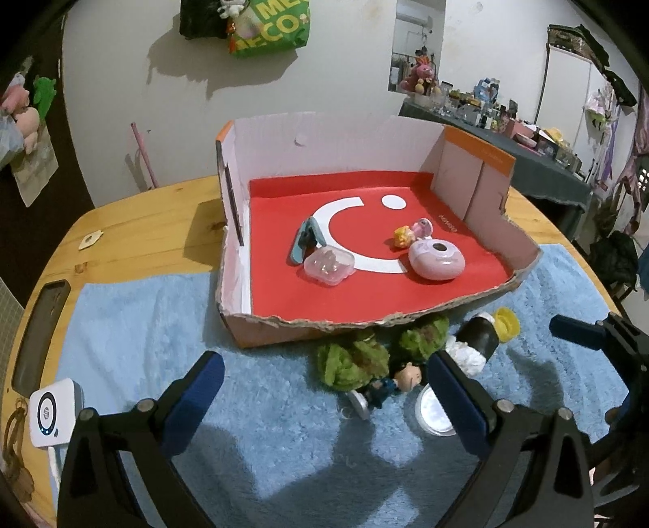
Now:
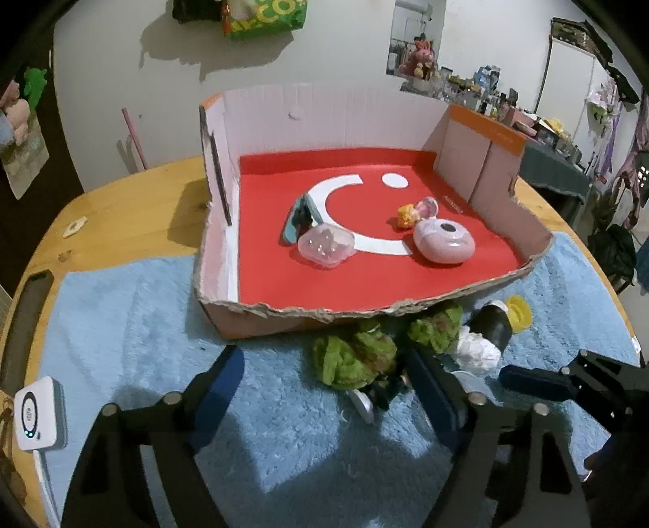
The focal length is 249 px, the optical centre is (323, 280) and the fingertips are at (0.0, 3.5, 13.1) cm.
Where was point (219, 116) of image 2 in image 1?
[231, 144]
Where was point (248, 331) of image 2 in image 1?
[261, 340]
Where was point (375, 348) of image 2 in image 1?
[370, 354]
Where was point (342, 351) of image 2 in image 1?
[342, 356]
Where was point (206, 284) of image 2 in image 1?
[225, 298]
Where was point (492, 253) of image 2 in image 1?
[481, 269]
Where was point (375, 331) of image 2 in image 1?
[370, 340]
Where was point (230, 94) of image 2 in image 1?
[240, 122]
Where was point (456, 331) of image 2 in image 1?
[444, 340]
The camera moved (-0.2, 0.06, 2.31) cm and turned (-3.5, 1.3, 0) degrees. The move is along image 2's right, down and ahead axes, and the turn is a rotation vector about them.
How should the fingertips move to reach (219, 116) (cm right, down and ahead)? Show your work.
In image 1: (231, 144)
Lens distortion: too large to triangulate
Estimated depth ~ 17.5 cm
Right of the camera ~ -9.4 cm
Down from the camera ~ -14.8 cm
Offset = (right, down, depth) - fingertips = (-9.4, -14.8, 17.5) - (0.0, 3.5, 13.1) = (-9.4, -18.3, 4.4) cm
Between the fingers? no
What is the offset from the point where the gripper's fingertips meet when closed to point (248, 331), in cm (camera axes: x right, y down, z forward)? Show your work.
In image 1: (261, 340)
Lens distortion: small
Corrected for the turn = (261, 340) rotated by (3.5, -1.3, 0) degrees = (256, 324)
Disparity in x = 256 - 248 = 8 px, too small to triangulate
Estimated depth ~ 13.1 cm
Right of the camera ~ -4.1 cm
Down from the camera ~ 2.8 cm
Offset = (right, down, depth) - fingertips = (-4.1, 2.8, 13.1) - (0.0, 3.5, 13.1) = (-4.1, -0.7, 0.0) cm
Between the fingers? maybe
